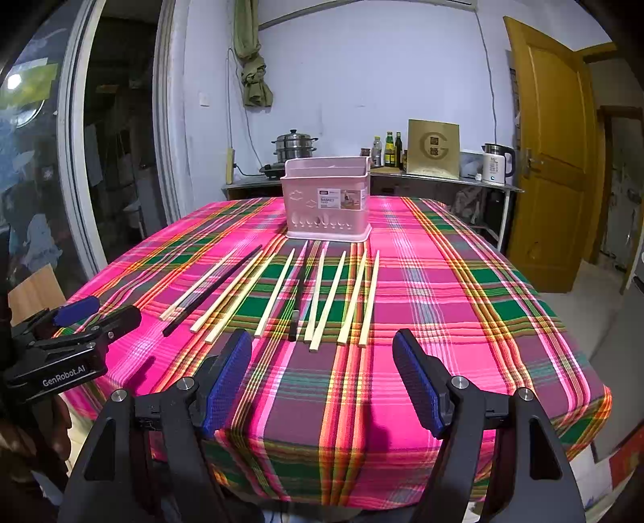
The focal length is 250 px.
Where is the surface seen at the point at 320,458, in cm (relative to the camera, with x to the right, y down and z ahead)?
(0.0, 12.0, 12.4)

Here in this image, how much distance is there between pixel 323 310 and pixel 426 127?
4.072 feet

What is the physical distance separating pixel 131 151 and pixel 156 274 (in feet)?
9.883

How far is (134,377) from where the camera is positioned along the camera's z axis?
0.162 m

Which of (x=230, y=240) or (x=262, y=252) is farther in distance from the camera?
(x=230, y=240)

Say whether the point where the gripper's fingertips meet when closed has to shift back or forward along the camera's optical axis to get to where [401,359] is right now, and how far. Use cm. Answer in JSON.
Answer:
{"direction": "back", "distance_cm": 2.8}

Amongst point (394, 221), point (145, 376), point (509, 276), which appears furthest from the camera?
point (394, 221)

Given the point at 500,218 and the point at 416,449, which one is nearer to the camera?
the point at 416,449

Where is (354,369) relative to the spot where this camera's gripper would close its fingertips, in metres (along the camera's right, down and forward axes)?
(0.026, 0.041, 0.050)

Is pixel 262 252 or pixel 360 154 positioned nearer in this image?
pixel 262 252

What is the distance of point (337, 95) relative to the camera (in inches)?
56.74

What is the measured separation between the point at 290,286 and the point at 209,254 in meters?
0.190

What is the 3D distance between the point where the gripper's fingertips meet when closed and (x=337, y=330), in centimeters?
9.5

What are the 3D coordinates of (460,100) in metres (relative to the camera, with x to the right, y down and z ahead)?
(0.977, -1.185, 1.218)

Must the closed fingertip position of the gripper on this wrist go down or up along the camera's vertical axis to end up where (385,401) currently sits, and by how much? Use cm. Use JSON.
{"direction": "down", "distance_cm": 5.5}

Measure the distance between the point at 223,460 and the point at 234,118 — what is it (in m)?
1.782

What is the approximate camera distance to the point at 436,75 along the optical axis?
1.181m

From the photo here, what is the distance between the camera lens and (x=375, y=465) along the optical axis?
0.118 metres

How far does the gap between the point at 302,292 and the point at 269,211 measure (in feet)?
1.345

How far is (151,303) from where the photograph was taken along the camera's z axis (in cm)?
26.8

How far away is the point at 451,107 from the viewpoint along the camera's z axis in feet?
4.157

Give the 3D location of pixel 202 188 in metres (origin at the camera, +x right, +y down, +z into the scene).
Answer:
(-0.686, -0.478, 1.274)

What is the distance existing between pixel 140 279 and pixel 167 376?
0.244 metres

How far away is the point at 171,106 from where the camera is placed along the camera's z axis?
0.951 m

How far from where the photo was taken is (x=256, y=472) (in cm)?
14.6

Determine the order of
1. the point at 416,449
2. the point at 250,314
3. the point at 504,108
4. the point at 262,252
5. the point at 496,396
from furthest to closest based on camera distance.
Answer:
1. the point at 504,108
2. the point at 262,252
3. the point at 250,314
4. the point at 416,449
5. the point at 496,396

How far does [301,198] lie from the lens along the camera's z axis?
404 millimetres
